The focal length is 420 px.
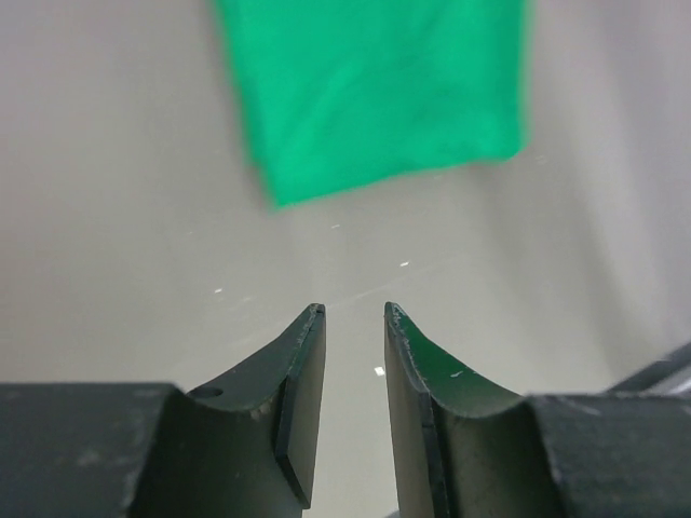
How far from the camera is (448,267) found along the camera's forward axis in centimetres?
36.2

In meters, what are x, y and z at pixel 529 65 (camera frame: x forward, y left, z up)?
(0.384, -0.164, 0.179)

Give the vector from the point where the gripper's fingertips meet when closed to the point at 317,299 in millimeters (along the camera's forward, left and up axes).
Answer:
(179, 27, -12)

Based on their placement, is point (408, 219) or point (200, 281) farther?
point (408, 219)

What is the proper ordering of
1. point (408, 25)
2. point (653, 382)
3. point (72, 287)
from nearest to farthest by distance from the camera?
1. point (72, 287)
2. point (408, 25)
3. point (653, 382)

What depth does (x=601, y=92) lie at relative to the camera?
1.348 feet

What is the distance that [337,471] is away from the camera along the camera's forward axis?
0.335 meters

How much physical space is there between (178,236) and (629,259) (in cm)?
42.6

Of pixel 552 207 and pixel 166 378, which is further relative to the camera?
pixel 552 207

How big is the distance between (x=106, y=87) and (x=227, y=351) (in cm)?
19.9

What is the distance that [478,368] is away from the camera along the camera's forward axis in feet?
1.225

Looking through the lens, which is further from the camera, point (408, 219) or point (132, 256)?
point (408, 219)

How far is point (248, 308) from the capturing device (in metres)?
0.312

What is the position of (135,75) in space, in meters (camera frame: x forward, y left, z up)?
(0.287, 0.148, 0.127)

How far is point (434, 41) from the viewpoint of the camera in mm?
341

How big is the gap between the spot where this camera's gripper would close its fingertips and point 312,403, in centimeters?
4.6

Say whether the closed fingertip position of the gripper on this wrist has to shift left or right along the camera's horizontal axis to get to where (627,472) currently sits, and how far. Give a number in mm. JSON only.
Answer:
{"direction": "right", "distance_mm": 19}

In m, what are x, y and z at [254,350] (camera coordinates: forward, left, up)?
(0.314, 0.072, -0.067)

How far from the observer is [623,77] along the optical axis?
1.374ft

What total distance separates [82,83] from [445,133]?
265 mm

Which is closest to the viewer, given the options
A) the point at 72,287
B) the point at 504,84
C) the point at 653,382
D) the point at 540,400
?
the point at 540,400

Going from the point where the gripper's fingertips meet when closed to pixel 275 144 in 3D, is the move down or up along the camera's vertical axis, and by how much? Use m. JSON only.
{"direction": "up", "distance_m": 0.103}

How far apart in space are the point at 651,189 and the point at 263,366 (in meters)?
0.487

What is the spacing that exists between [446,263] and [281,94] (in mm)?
190

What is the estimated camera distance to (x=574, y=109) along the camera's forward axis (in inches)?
15.78

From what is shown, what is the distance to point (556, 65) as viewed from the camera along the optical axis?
393 mm

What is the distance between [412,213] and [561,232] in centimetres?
15.7
